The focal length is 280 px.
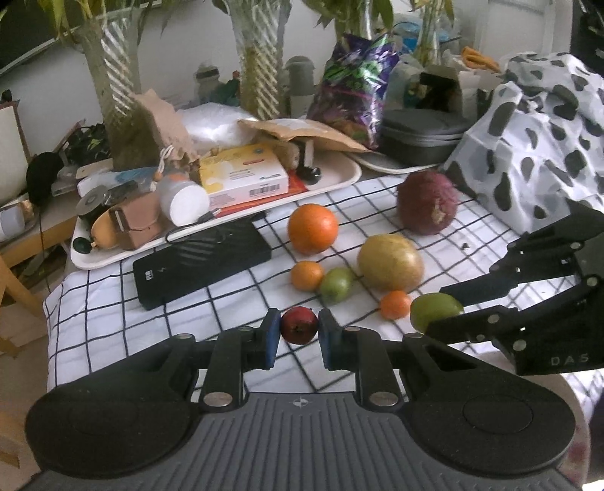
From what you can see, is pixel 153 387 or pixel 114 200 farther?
pixel 114 200

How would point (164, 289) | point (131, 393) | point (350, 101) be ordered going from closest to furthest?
point (131, 393), point (164, 289), point (350, 101)

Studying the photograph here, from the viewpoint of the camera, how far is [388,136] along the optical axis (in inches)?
16.74

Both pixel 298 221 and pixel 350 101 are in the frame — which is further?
pixel 350 101

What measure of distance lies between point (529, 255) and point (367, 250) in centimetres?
14.0

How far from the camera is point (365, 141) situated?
1.385 feet

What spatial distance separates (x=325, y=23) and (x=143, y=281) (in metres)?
0.630

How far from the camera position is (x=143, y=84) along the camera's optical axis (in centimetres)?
66.5

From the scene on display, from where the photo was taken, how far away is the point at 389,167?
1.385 ft

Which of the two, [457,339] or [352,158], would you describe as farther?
[352,158]

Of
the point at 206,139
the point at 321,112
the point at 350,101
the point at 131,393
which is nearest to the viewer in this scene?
the point at 131,393

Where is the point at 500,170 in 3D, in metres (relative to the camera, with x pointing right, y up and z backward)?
(0.320, 0.130, -0.350)

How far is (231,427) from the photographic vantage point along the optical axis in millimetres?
50

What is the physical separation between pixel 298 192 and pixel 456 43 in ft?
3.720

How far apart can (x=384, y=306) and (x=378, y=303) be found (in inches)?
0.76

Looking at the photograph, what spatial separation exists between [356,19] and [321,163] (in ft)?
1.062

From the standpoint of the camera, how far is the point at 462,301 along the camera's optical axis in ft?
0.555

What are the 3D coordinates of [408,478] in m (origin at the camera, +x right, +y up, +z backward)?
(0.020, -0.041, -0.035)

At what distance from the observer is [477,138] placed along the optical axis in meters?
0.371

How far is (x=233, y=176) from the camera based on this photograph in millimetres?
349

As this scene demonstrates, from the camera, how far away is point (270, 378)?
0.665ft

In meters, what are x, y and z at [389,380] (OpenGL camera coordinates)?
(0.024, -0.034, -0.066)

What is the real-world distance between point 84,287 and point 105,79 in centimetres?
29.5
